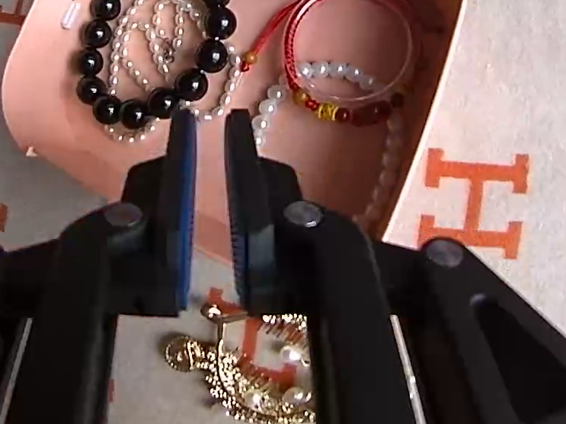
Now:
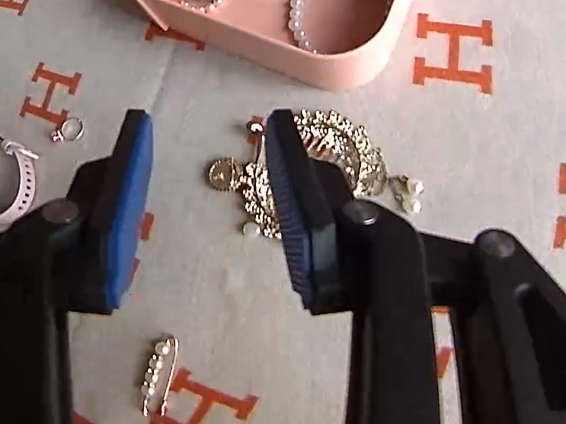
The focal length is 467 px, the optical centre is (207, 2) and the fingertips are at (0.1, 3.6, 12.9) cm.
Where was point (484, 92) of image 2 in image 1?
[508, 257]
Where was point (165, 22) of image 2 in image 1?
[78, 177]
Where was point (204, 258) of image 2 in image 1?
out of view
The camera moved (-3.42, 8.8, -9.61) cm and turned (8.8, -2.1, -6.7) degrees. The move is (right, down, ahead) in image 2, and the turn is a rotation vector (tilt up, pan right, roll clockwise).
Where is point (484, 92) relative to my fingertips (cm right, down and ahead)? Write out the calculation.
Match in image 1: (508, 257)
Lens distortion: too large to triangulate
Estimated depth ≈ 21.1 cm
Right of the camera ≈ 14.6 cm
Down from the camera ≈ 4.7 cm
Offset = (right, down, depth) − fingertips = (14.6, 4.7, 21.1) − (0.1, 3.6, 12.9) = (14.5, 1.1, 8.2) cm
Between the fingers? no
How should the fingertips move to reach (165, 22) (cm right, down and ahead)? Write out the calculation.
Match in image 1: (78, 177)
Lens distortion: significant, but it mostly cancels in the depth
Corrected for the turn = (78, 177) rotated by (-8.8, 2.1, 6.7) degrees = (63, 245)
Disparity in y = 245 − 22 = 223 px
Pixels from centre = 245 − 2 = 243 px
Depth = (focal length × move down − pixels from centre × move ahead) / disparity = (467 × 8.8 − 243 × (-9.61)) / 223 = (4109.6 − (-2335.23)) / 223 = 6444.83 / 223 = 28.9 cm
Right of the camera = (x − centre x) × depth / focal length = (165 − 207) × 28.9 / 467 = -2.6 cm
Down from the camera = (y − centre y) × depth / focal length = (22 − 2) × 28.9 / 467 = 1.2 cm
Offset = (right, down, depth) − fingertips = (-2.6, 1.2, 28.9) − (0.1, 3.6, 12.9) = (-2.7, -2.4, 16.0) cm
Between the fingers? no
